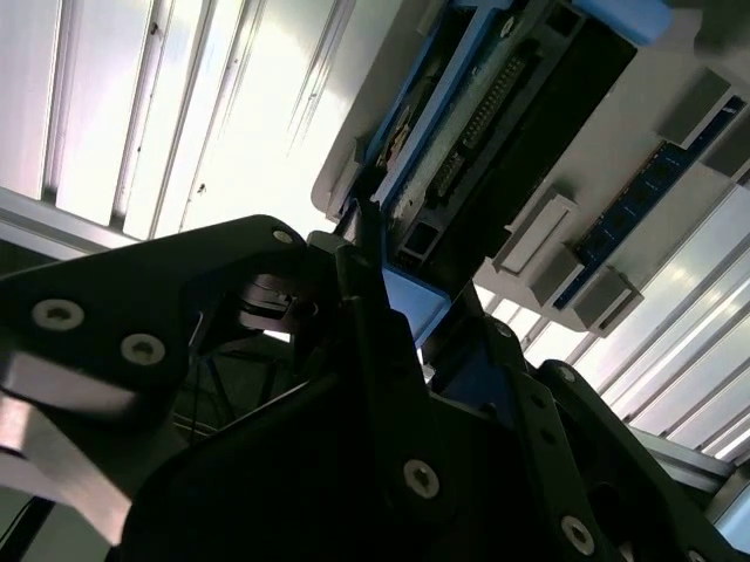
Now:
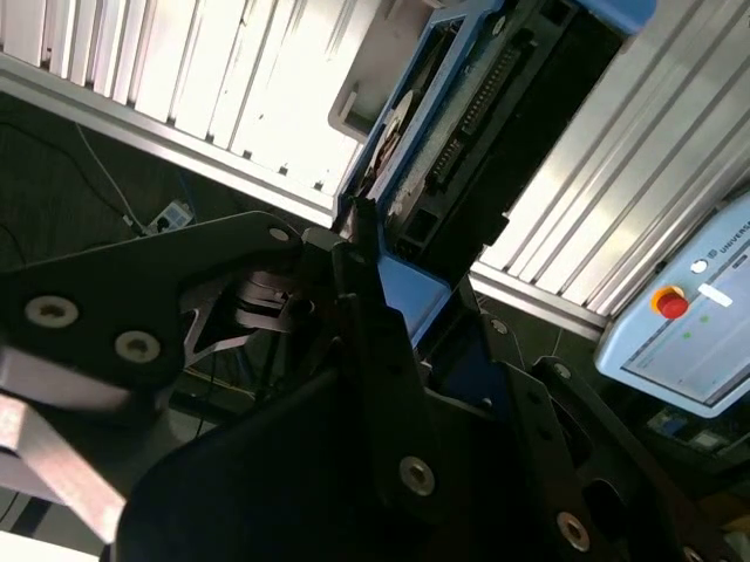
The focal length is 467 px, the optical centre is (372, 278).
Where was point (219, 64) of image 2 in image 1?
[120, 106]
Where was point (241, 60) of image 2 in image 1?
[159, 97]
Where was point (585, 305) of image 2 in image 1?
[697, 447]
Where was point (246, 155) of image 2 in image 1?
hidden
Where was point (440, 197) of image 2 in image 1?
moved
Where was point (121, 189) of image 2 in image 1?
hidden
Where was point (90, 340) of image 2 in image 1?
on the gripper
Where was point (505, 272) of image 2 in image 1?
hidden
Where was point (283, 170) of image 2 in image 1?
hidden
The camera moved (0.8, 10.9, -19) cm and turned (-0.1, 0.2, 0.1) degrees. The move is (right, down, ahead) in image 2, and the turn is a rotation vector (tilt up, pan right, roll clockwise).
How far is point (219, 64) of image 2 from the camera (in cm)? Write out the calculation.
Same point in image 1: (120, 106)
Lens distortion: small
With the camera's turn undone = (120, 106) rotated by (0.1, -0.2, -0.1) degrees = (117, 105)
Parallax in x = 117 - 219 = -102 px
Pixels from centre = 117 - 372 = -255 px
Depth = (focal length * move right - pixels from centre * move ahead) / parallax = (467 * 0.8 - (-255) * (-19)) / (-102) = (373.6 - 4845) / (-102) = -4471.4 / (-102) = 43.8 cm
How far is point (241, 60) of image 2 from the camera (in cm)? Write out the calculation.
Same point in image 1: (159, 97)
Lens distortion: small
With the camera's turn undone = (159, 97) rotated by (0.1, -0.2, -0.1) degrees = (157, 96)
Parallax in x = 157 - 241 = -84 px
Pixels from centre = 157 - 372 = -215 px
Depth = (focal length * move right - pixels from centre * move ahead) / parallax = (467 * 0.8 - (-215) * (-19)) / (-84) = (373.6 - 4085) / (-84) = -3711.4 / (-84) = 44.2 cm
